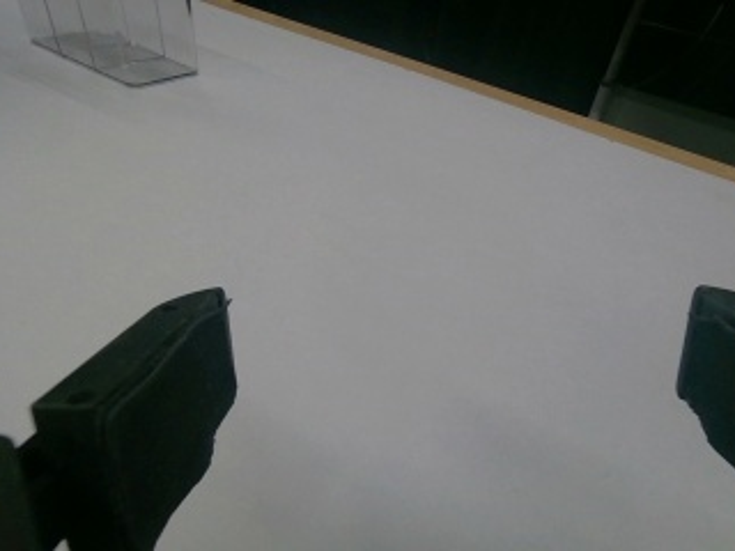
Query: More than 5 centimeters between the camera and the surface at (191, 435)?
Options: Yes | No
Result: Yes
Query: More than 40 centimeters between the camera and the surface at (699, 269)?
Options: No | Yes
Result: No
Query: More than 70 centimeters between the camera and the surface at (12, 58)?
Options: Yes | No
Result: No
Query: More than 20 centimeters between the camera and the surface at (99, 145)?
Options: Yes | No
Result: Yes
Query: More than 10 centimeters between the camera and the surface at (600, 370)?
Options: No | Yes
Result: Yes
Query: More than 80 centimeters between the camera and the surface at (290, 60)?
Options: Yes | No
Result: No
